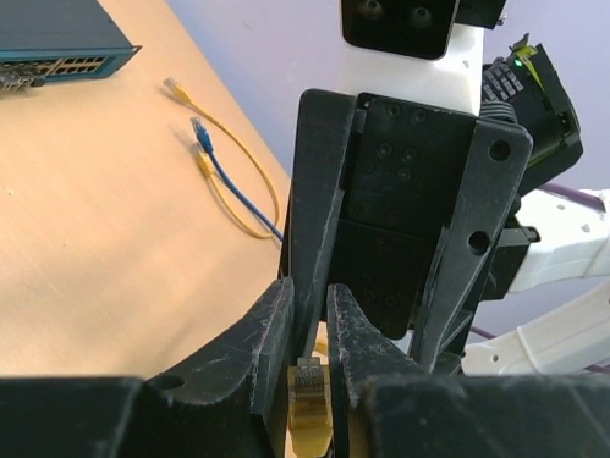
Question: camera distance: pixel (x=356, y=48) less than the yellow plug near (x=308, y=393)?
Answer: No

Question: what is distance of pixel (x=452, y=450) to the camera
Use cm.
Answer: Roughly 3.0 centimeters.

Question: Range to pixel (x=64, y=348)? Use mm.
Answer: 309 millimeters.

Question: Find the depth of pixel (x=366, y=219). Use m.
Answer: Roughly 0.195 meters.

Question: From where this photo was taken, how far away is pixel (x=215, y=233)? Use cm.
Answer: Its depth is about 51.1 centimeters.

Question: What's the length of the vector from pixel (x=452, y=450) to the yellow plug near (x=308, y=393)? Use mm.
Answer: Around 97 millimeters.

